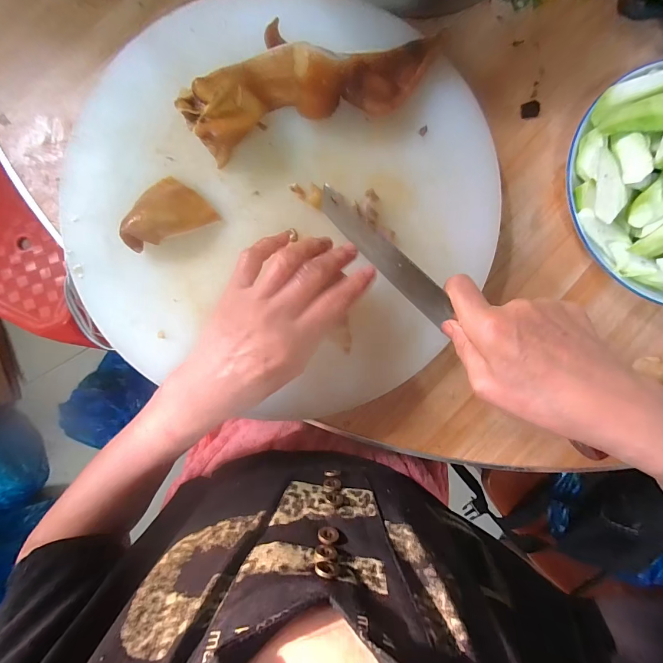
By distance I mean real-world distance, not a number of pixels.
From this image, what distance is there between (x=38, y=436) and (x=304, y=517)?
47.28 inches

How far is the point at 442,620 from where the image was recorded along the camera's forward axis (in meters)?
0.20

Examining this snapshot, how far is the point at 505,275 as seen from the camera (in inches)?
13.89

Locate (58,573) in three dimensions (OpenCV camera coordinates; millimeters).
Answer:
(-200, 176, 244)

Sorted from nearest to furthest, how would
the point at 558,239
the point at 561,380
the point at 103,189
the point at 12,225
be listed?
the point at 561,380 < the point at 103,189 < the point at 558,239 < the point at 12,225

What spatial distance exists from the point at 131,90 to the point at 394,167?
0.26 metres

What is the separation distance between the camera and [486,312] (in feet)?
0.70

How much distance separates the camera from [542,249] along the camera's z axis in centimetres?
35.5

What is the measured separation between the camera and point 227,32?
324mm

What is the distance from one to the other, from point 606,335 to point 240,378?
37.4 cm

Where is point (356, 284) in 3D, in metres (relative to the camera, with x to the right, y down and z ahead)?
(0.019, -0.035, 0.249)

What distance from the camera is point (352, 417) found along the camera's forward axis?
34.7cm

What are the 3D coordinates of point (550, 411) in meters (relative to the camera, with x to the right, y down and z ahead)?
(0.128, 0.047, 0.195)

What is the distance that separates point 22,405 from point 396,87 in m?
1.32

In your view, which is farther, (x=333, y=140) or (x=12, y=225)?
(x=12, y=225)

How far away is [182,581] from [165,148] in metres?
0.36

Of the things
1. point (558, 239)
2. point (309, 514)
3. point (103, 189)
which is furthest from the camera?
point (558, 239)

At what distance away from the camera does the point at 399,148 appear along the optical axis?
0.33 metres

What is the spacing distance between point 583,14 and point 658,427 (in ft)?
1.46

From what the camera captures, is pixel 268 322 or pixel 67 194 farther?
pixel 67 194

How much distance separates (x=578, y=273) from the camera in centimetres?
35.4

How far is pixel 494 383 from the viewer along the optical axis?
0.704 feet

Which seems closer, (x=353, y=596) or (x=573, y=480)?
(x=353, y=596)
